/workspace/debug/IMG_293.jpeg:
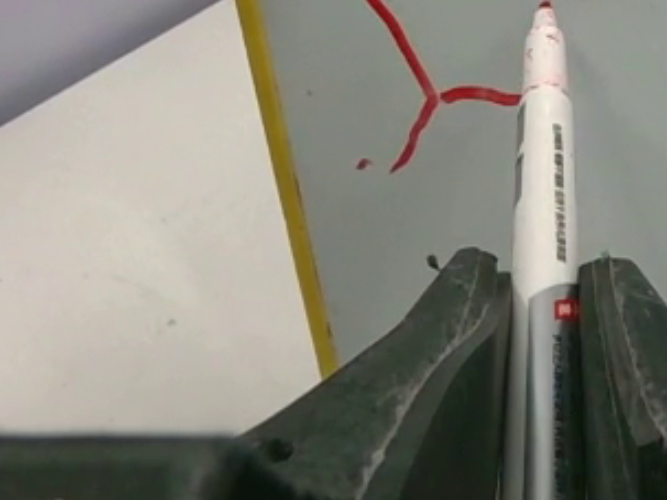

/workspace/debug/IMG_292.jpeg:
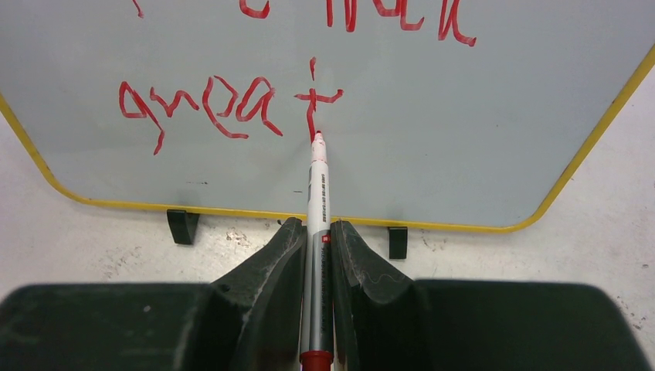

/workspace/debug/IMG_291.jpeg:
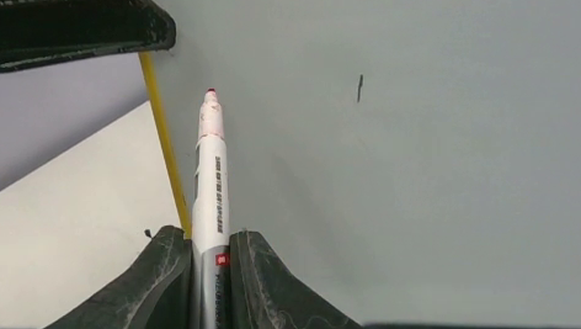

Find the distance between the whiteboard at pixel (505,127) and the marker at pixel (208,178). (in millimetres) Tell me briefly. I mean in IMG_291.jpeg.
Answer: Around 104 mm, point to point.
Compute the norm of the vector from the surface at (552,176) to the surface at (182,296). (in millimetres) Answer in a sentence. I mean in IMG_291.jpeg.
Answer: My estimate is 144 mm.
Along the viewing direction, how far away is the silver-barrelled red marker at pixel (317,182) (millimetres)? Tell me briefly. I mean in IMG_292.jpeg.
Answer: Around 165 mm.
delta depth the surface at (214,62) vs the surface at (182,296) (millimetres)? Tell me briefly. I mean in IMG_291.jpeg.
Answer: Approximately 123 mm.
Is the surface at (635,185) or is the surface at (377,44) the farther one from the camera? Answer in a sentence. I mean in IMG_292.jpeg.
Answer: The surface at (635,185) is the farther one.
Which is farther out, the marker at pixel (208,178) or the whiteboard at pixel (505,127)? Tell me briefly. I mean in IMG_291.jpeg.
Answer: Farther: the whiteboard
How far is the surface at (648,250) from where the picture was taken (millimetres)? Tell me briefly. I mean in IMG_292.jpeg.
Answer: Estimated at 272 mm.
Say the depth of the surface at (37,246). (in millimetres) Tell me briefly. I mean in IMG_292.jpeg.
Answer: Around 249 mm.
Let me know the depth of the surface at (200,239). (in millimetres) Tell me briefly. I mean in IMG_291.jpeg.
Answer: 136 mm, roughly.
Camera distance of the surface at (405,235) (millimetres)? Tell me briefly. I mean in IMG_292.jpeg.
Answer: Around 249 mm.
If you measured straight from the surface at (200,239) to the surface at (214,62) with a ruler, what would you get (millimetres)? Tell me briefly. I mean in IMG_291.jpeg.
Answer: Somewhere around 110 mm.
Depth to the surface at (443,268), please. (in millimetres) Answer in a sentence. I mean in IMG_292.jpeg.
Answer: It's about 256 mm away.
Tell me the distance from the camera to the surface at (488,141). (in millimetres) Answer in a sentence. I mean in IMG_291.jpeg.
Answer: It's 197 mm away.
